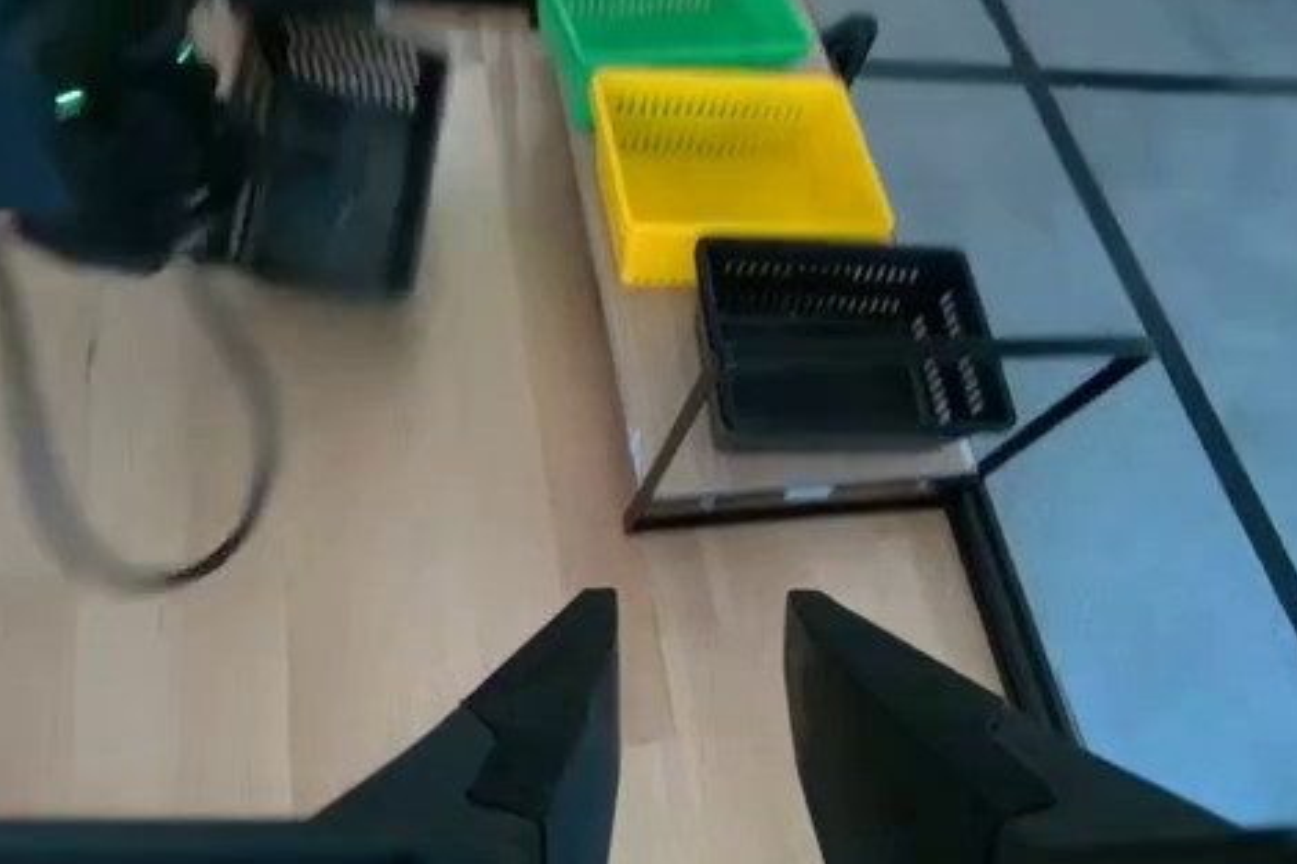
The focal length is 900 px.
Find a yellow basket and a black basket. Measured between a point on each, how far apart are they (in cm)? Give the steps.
Yellow basket: at (732, 150), depth ≈ 55.7 cm
Black basket: at (793, 293), depth ≈ 50.8 cm
Offset across the image ≈ 10.3 cm
Depth offset = 55.7 − 50.8 = 4.9 cm
Straight-line distance = √(offset across the image² + depth offset²) = √(10.3² + 4.9²) = 11.4 cm
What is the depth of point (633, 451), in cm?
48.4
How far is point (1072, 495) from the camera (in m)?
1.631
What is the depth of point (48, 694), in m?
0.410
